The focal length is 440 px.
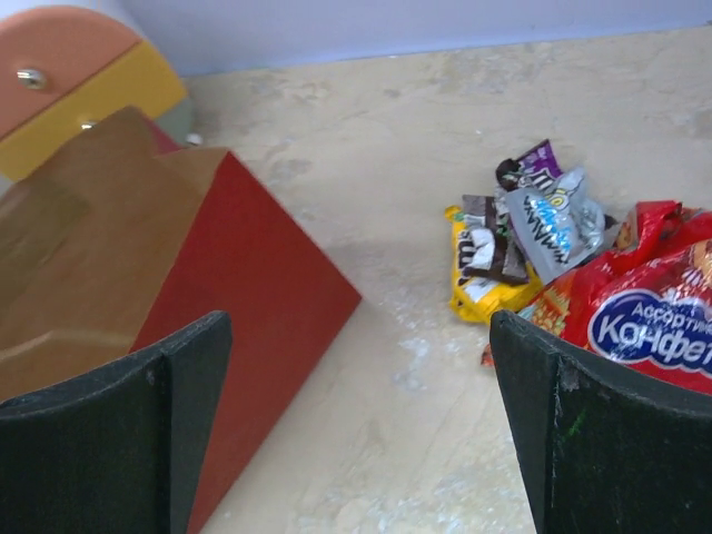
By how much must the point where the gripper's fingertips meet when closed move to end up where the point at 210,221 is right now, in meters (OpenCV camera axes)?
(-0.088, -0.045, 0.104)

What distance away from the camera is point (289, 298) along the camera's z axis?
0.361 metres

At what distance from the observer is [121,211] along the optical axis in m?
0.263

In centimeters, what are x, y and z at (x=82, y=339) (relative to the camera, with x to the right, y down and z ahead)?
(-15.3, 3.6, 23.5)

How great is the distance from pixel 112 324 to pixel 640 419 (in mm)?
241

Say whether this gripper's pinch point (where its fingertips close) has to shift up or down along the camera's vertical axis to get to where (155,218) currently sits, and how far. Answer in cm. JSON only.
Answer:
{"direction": "up", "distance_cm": 4.7}

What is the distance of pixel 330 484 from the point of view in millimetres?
432

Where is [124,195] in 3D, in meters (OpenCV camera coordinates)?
(-0.148, -0.048, 0.268)

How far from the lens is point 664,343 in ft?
1.076

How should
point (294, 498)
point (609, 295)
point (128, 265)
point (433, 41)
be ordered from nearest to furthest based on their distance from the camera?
point (128, 265) < point (609, 295) < point (294, 498) < point (433, 41)

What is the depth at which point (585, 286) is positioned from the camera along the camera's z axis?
35.0cm

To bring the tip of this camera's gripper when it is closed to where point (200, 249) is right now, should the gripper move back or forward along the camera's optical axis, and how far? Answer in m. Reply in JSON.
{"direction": "forward", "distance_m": 0.101}

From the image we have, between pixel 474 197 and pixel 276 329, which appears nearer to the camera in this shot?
pixel 276 329

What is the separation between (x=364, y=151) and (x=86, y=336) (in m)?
0.416

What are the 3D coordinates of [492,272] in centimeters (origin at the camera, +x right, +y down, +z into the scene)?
(12.4, -0.1, 42.1)

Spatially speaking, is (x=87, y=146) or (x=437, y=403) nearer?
(x=87, y=146)

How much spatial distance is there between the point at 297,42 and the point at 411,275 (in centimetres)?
40.4

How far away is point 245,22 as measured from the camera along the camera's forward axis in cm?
62.1

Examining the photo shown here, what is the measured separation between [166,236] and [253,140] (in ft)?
1.372

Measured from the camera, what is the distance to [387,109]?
589mm

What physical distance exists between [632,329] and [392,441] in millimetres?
239

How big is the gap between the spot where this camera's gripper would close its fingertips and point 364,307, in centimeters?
34.3

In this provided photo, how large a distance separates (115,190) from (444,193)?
0.358 meters

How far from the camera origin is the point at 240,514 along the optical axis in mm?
440

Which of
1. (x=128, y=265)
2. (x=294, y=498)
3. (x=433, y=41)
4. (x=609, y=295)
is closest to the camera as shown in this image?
(x=128, y=265)

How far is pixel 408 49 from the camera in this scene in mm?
621

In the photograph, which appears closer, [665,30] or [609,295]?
[609,295]
